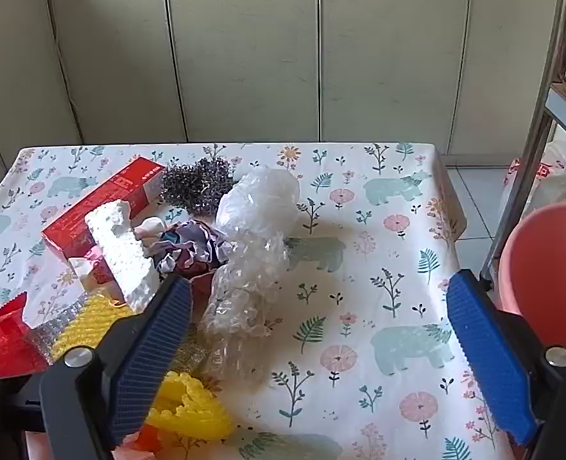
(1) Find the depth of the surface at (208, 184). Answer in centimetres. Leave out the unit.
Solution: 34.4
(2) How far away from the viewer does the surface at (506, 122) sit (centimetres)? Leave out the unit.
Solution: 104.2
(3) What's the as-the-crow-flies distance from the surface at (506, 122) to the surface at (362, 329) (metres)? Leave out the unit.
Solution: 1.075
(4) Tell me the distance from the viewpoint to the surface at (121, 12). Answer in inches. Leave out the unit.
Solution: 35.0
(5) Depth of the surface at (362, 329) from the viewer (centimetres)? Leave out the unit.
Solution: 26.4
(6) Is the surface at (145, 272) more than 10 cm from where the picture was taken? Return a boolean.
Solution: true
